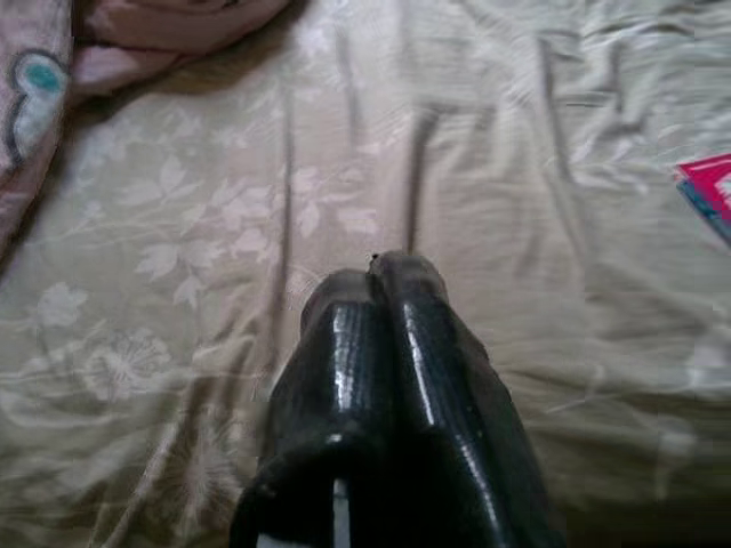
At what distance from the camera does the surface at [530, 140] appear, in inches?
17 in
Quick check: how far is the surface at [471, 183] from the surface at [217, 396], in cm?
27 cm
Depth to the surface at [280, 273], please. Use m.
0.36 m
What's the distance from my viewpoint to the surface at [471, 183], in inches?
16 in
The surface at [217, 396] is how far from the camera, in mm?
300 mm
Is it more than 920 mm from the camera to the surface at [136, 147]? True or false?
false
